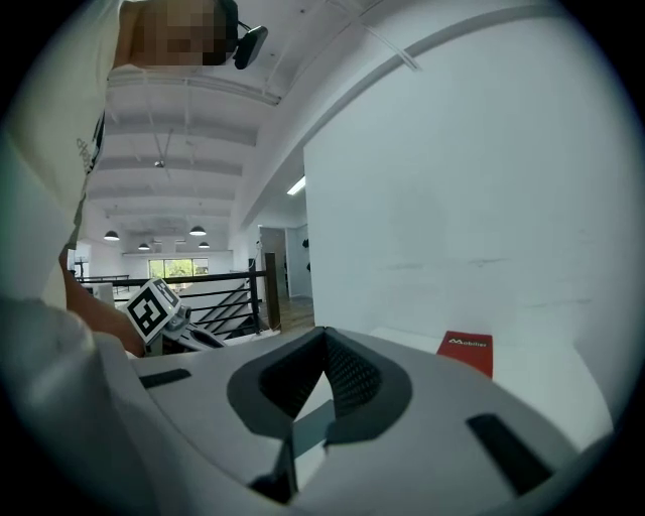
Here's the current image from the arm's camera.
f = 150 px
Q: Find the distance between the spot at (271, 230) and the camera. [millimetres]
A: About 4482 mm
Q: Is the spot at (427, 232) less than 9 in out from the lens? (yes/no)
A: No
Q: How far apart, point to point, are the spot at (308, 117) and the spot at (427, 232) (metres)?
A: About 1.301 m
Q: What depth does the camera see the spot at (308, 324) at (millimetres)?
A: About 2556 mm
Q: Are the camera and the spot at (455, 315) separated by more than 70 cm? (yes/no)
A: No
